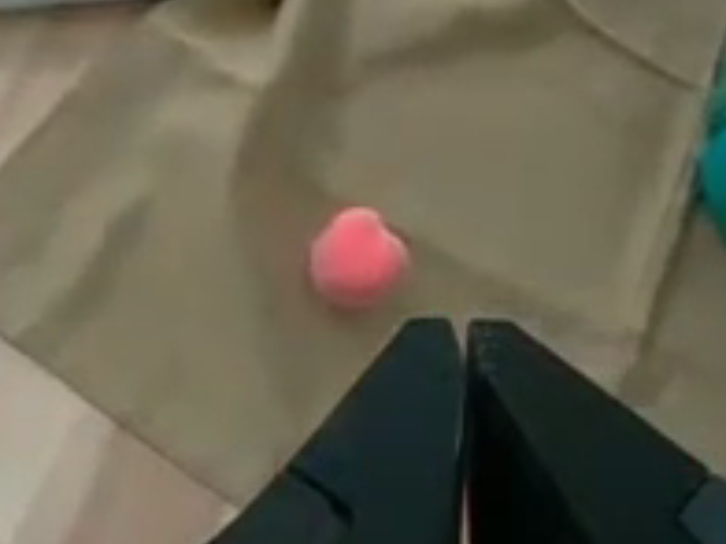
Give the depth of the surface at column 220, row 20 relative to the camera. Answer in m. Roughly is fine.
0.41
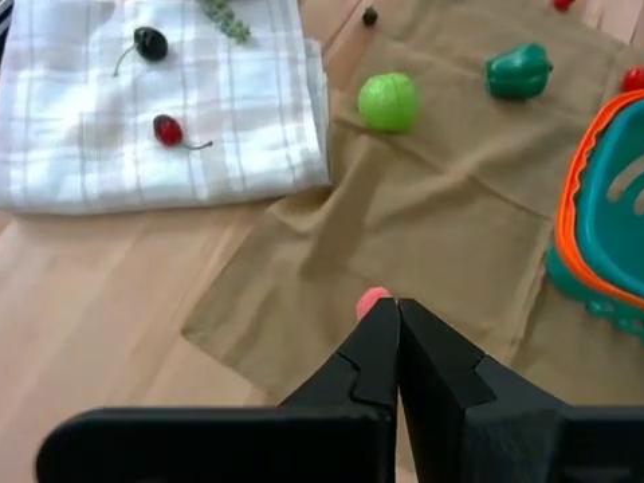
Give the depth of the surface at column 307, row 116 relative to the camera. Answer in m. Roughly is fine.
0.36
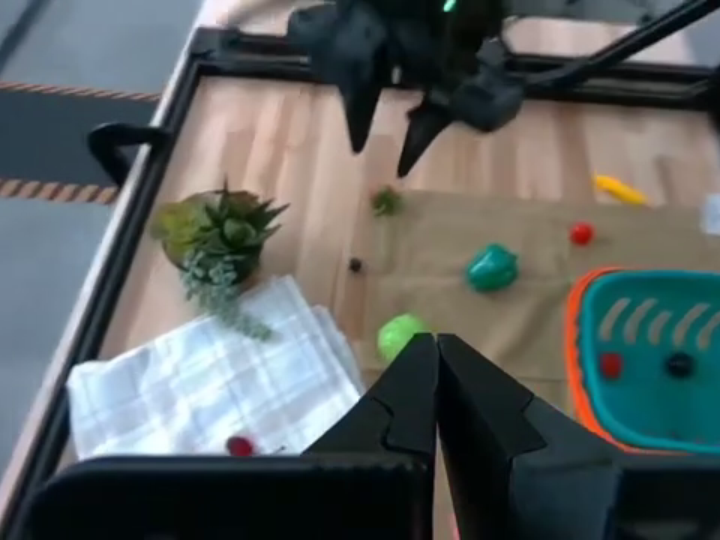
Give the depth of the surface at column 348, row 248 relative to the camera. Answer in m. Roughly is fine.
0.56
